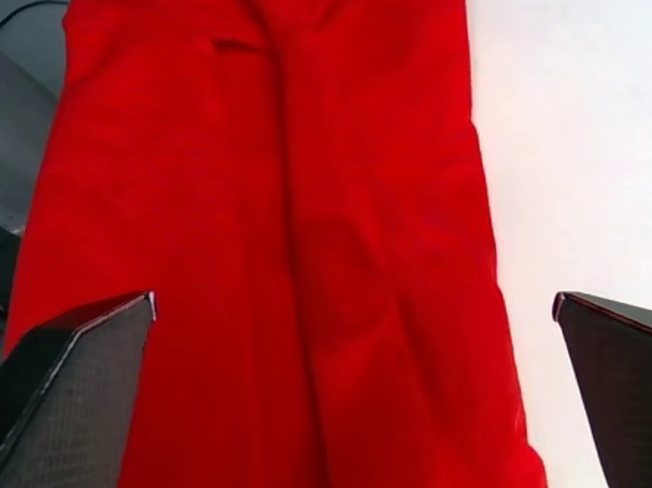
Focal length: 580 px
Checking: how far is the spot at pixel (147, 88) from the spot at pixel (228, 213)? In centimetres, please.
6.1 cm.
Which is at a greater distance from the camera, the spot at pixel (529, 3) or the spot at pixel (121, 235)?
The spot at pixel (529, 3).
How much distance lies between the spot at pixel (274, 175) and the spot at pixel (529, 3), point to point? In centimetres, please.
16.7 cm.
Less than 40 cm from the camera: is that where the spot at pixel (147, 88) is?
Yes.
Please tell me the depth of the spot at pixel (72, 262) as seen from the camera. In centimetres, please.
17.6 cm.
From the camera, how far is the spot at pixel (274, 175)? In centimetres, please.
20.5 cm.
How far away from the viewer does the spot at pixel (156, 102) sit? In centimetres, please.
21.0 cm.
